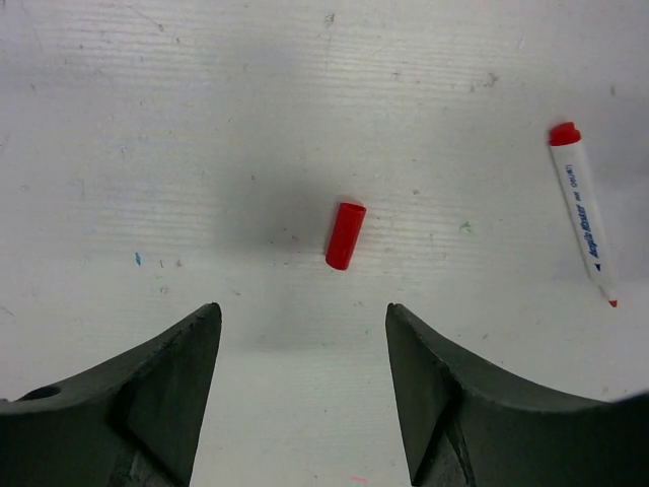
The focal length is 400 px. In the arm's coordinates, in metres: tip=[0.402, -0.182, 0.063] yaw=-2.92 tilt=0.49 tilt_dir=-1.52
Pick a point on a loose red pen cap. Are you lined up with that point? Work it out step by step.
Loose red pen cap: at (345, 235)
Going straight down, the gripper lands at: (303, 261)
Gap right in the image ≈ 0.019 m
Gap up in the image ≈ 0.015 m
Image right, in the arm's axes = (cos(yaw), sin(yaw)) = (cos(-2.92), sin(-2.92)) = (-0.976, -0.220)
Image up, in the arm's axes = (-sin(yaw), cos(yaw)) = (0.220, -0.976)
Move = gap right × image right + gap up × image up = 0.019 × (-0.976, -0.220) + 0.015 × (0.220, -0.976) = (-0.015, -0.019) m
Goal = tip + move = (0.402, -0.182) + (-0.015, -0.019) = (0.387, -0.201) m
Length of the move = √((-0.015)² + (-0.019)²) = 0.024 m
Lined up (within 0.02 m)? 0.024 ≥ 0.02, so no
